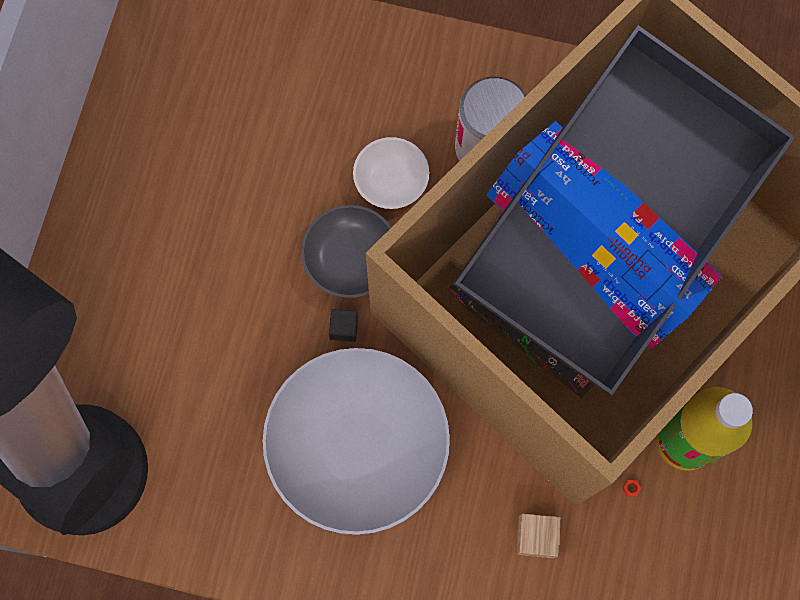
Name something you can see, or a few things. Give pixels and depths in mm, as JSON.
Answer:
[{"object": "bottle", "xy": [706, 429], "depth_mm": 1104}]

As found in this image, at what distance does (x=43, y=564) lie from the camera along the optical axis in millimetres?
1897

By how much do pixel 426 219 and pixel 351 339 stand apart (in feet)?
0.695

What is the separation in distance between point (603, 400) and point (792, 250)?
0.898 ft

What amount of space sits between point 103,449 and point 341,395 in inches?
10.49

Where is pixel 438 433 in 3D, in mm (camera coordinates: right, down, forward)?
(39, 137, 1212)

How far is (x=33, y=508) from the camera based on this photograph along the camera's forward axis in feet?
3.630

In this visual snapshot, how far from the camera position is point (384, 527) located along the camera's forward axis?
1.166 metres

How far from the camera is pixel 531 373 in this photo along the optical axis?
4.173 feet

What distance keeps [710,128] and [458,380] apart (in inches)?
13.71

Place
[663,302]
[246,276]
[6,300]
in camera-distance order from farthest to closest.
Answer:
[246,276] → [663,302] → [6,300]

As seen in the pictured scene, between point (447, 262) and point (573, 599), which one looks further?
point (447, 262)

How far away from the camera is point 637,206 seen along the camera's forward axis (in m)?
1.106

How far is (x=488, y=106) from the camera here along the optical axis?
1236mm

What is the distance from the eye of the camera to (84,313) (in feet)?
4.235

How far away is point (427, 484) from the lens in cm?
120.0

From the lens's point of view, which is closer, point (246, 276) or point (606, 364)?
point (606, 364)

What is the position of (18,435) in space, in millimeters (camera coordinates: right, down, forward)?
(-300, 106, 930)
